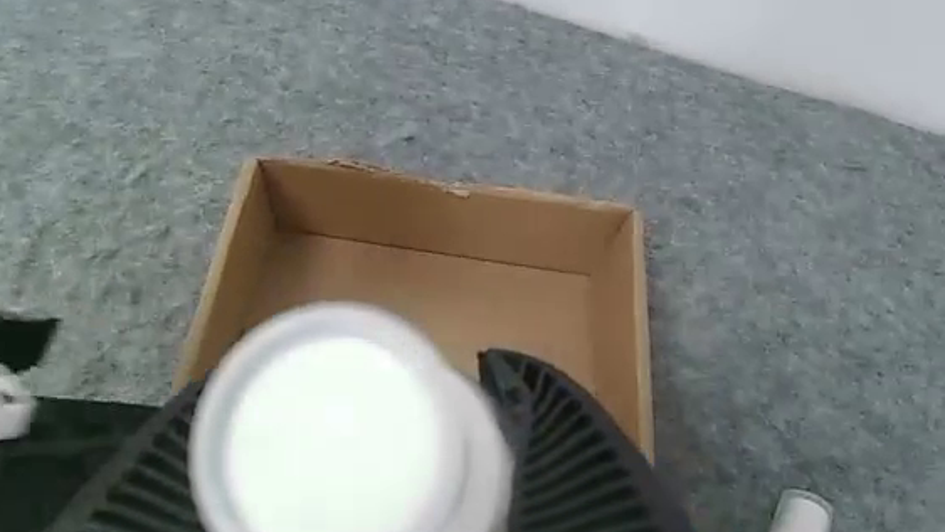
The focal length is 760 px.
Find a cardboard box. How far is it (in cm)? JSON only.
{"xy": [491, 266], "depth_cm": 42.0}
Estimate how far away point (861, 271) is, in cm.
43.7
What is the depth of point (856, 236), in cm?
45.2
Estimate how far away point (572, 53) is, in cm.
53.2
